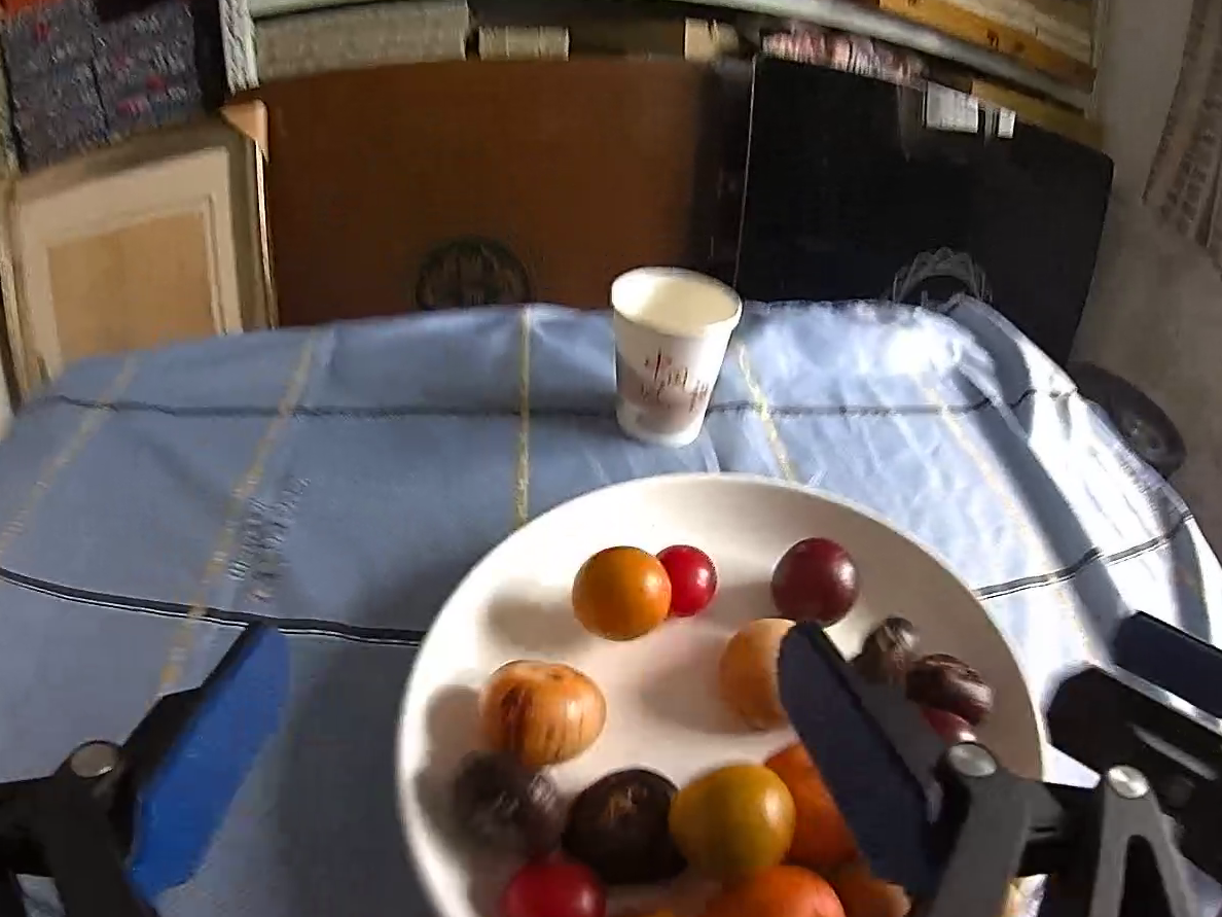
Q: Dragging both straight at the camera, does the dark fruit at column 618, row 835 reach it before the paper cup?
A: Yes.
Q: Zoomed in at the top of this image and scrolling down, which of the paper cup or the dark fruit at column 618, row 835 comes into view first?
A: The paper cup.
